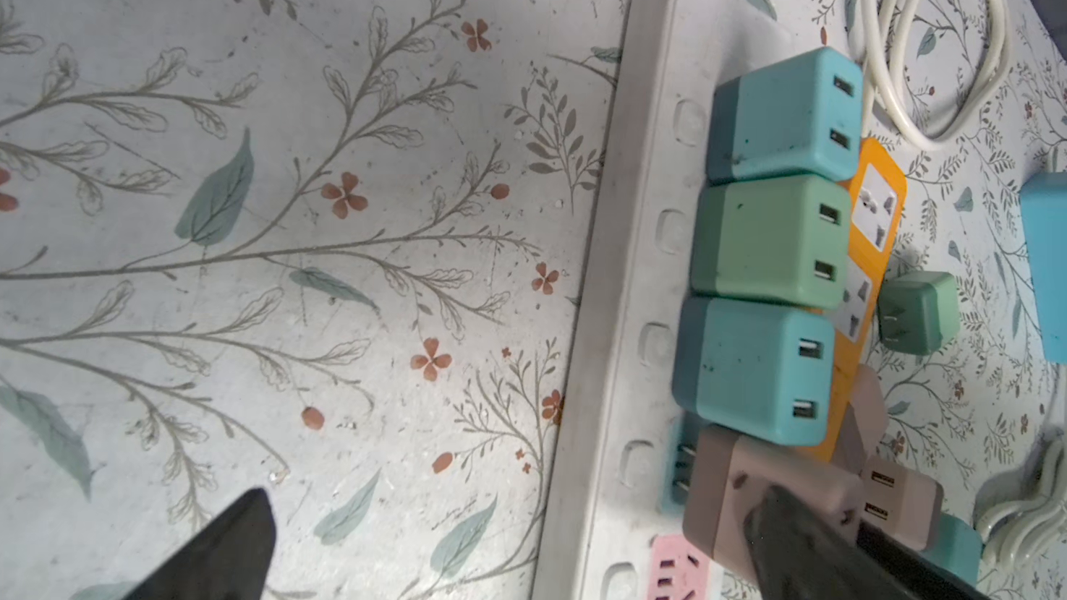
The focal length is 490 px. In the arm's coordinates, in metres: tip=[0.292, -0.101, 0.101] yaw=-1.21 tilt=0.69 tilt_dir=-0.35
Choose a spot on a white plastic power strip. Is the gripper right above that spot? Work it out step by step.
White plastic power strip: pixel (698, 37)
Spot straight below the gripper: (394, 398)
Gap right in the image ≈ 0.114 m
Gap up in the image ≈ 0.130 m
Image right, in the arm's axes = (cos(yaw), sin(yaw)) = (cos(-1.21), sin(-1.21)) = (0.353, -0.936)
Image up, in the arm's axes = (-sin(yaw), cos(yaw)) = (0.936, 0.353)
Move = gap right × image right + gap up × image up = 0.114 × (0.353, -0.936) + 0.130 × (0.936, 0.353) = (0.162, -0.061) m
Target = tip + move = (0.292, -0.101) + (0.162, -0.061) = (0.454, -0.162) m
Distance to move = √(0.162² + (-0.061)²) = 0.173 m
Lined up (within 0.02 m)? 0.173 ≥ 0.02, so no
